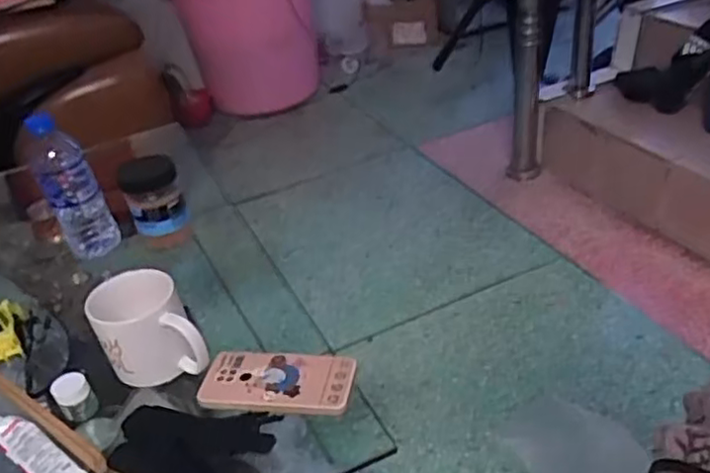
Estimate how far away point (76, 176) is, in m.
0.871
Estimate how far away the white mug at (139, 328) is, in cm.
71.6
